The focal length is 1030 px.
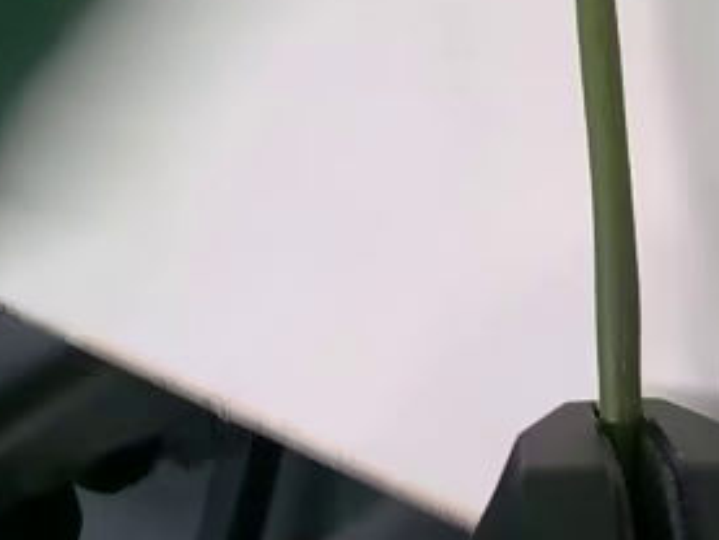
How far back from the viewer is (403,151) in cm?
13.4

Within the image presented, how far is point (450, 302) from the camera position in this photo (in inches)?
5.06

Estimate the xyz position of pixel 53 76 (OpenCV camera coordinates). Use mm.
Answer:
(-51, -32, 182)

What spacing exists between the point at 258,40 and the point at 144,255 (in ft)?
0.130

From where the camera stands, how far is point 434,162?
13.1 centimetres

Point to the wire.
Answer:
[600, 102]

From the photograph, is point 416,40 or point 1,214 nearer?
point 416,40

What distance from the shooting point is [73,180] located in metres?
0.178

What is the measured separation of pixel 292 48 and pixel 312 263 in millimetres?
31

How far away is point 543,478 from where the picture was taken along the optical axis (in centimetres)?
7.4

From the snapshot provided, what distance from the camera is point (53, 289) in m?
0.182

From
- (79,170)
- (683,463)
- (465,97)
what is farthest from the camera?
(79,170)

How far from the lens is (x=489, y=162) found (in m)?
0.125

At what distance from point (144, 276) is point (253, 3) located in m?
0.046

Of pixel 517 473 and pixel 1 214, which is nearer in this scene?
pixel 517 473

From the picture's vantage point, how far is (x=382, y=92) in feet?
0.451

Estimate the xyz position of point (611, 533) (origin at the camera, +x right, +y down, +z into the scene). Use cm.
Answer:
(1.7, 1.8, 6.7)

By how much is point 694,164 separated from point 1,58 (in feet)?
0.431
